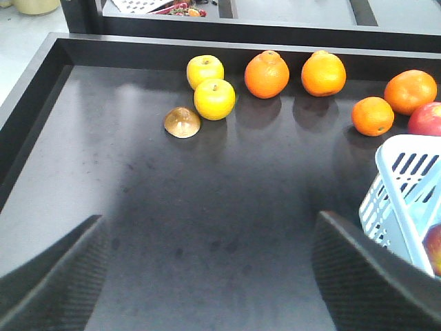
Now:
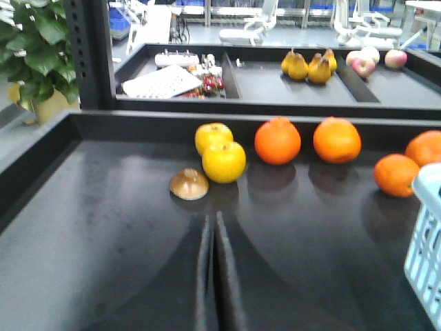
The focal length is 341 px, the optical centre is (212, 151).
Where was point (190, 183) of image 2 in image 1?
[183, 122]
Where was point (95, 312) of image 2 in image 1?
[111, 246]
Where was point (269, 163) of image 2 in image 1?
[257, 97]
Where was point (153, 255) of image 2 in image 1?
[153, 195]
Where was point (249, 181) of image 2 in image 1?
[238, 117]
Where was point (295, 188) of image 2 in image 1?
[279, 125]
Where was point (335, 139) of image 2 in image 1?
[322, 76]
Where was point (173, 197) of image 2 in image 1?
[168, 135]
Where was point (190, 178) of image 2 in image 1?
[183, 118]
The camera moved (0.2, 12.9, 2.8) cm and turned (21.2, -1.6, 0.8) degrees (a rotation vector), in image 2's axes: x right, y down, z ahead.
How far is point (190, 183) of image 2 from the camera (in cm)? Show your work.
In image 1: (183, 122)
Lens distortion: small
Corrected for the turn = (183, 122) rotated by (-21.2, 1.6, -0.8) degrees = (192, 251)
Disparity in y = 251 - 183 = 68 px
Pixels from centre = 251 - 151 = 100 px
Depth = (focal length × move down - pixels from centre × move ahead) / disparity = (341 × 12.9 - 100 × 2.8) / 68 = (4398.9 - 280) / 68 = 4118.9 / 68 = 60.6 cm
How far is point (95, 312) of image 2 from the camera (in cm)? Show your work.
In image 1: (111, 246)
Lens distortion: small
Corrected for the turn = (111, 246) rotated by (-21.2, 1.6, -0.8) degrees = (105, 406)
Disparity in y = 406 - 312 = 94 px
Pixels from centre = 406 - 151 = 255 px
Depth = (focal length × move down - pixels from centre × move ahead) / disparity = (341 × 12.9 - 255 × 2.8) / 94 = (4398.9 - 714) / 94 = 3684.9 / 94 = 39.2 cm
